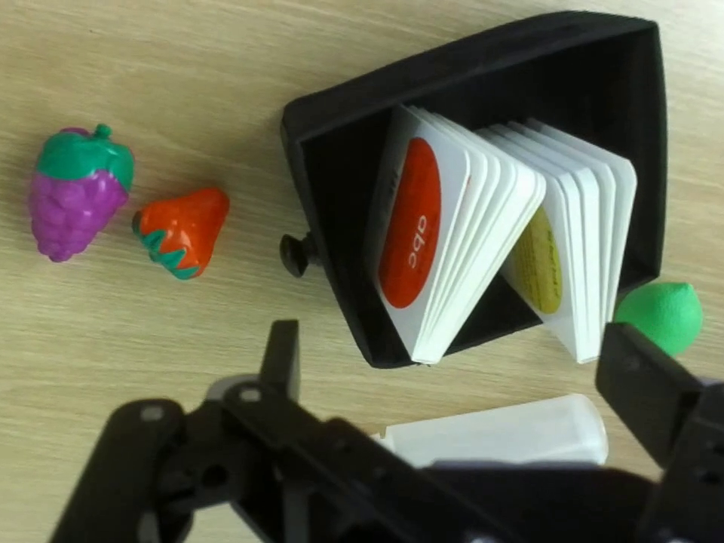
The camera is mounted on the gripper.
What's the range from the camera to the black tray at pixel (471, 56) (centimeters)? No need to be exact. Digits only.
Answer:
25
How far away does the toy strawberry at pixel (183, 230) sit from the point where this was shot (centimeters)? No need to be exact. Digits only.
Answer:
28
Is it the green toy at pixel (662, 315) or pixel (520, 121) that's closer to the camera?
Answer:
pixel (520, 121)
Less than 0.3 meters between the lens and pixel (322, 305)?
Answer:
Nope.
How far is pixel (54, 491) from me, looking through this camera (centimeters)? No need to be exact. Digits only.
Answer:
39
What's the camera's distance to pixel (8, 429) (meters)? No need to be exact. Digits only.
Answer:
0.36
